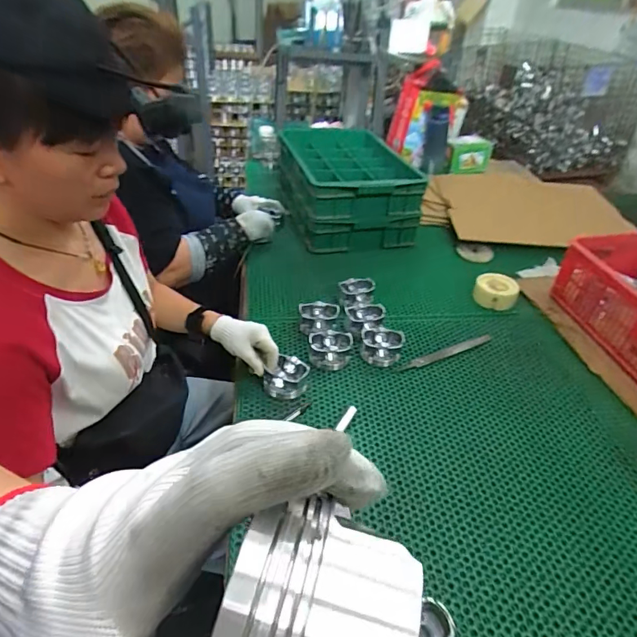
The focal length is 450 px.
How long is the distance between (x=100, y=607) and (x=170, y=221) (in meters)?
0.98

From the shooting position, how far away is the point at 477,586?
569mm

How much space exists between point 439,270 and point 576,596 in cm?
81.6

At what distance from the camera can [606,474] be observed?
0.71 meters

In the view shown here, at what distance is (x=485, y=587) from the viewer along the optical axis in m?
0.57

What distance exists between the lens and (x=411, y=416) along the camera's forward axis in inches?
31.52

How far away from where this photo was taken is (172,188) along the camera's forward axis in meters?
1.07

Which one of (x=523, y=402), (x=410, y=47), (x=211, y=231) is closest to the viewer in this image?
(x=523, y=402)

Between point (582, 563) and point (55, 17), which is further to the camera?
point (582, 563)

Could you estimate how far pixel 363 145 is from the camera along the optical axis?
4.699ft

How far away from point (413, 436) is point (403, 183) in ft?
2.18

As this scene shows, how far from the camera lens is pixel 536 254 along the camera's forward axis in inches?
45.99

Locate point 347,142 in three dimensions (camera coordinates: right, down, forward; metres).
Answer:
(0.092, -0.559, 1.422)

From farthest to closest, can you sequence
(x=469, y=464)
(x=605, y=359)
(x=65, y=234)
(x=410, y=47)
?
(x=410, y=47)
(x=605, y=359)
(x=469, y=464)
(x=65, y=234)

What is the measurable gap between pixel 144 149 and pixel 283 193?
0.55m

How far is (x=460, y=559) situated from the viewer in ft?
1.96

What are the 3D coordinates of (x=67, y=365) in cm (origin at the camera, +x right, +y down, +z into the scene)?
(-31.3, 5.8, 55.8)

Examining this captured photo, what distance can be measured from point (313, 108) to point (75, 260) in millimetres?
2125

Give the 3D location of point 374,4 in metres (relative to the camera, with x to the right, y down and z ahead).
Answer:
(0.191, -1.072, 1.528)

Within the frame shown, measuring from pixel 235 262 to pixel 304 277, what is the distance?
7.67 inches

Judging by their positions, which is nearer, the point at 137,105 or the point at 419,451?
the point at 137,105

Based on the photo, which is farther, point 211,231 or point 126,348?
point 211,231

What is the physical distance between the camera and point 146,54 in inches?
35.20
